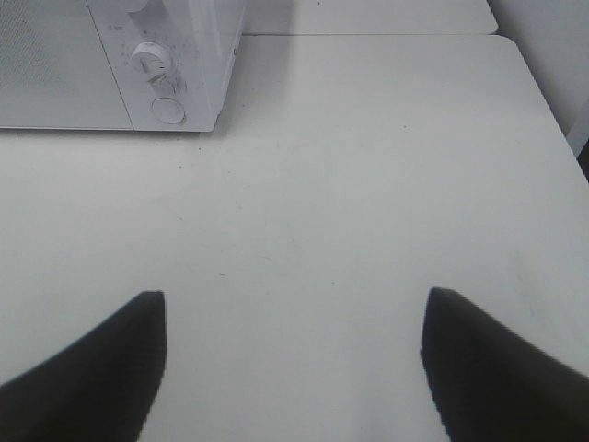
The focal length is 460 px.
Q1. which one is more distant the surface at 371,107 or the surface at 170,334
A1. surface at 371,107

Q2. which one is more distant the surface at 248,273 or the surface at 85,129
A2. surface at 85,129

Q3. which one is more distant the surface at 312,14 or the surface at 349,214
A3. surface at 312,14

Q4. In this picture, how far from the camera is the surface at 63,55 (cm)? Digits only.
A4. 46.1

Q5. How far off is the surface at 85,129 from the surface at 248,273 (cm)? Digits only.
A5. 27.6

